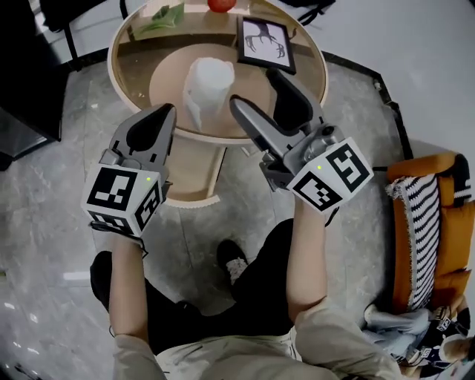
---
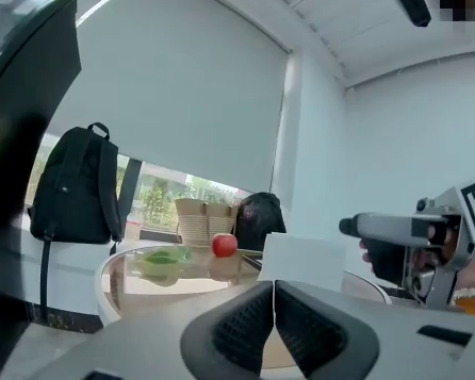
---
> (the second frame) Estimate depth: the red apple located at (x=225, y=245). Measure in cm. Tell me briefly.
The red apple located at (x=225, y=245) sits about 46.3 centimeters away.
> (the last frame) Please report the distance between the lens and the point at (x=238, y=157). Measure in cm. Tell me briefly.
About 113.6 centimeters.
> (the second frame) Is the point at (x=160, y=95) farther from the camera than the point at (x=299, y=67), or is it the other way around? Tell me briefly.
That's the point at (x=299, y=67).
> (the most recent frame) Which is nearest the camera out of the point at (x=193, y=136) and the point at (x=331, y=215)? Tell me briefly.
The point at (x=193, y=136), it seems.
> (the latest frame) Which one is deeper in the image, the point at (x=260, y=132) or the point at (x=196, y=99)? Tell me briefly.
The point at (x=260, y=132) sits farther back.
